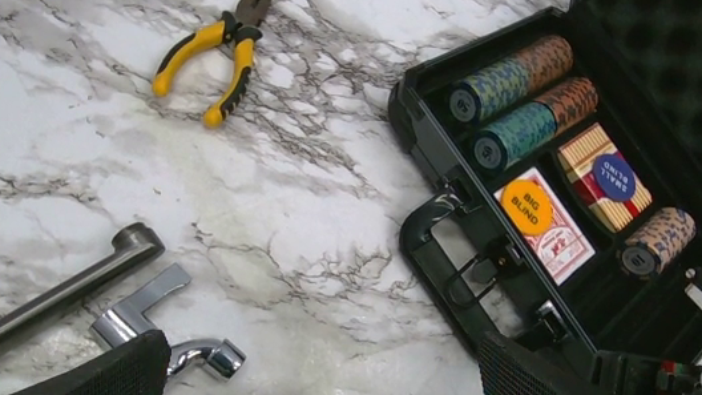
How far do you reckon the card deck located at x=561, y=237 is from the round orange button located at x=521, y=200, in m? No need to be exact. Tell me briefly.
Roughly 0.05 m in a straight line.

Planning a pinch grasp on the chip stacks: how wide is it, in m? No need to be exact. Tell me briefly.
I'd put it at 0.04 m.

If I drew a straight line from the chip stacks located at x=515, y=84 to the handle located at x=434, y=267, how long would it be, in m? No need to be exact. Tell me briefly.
0.18 m

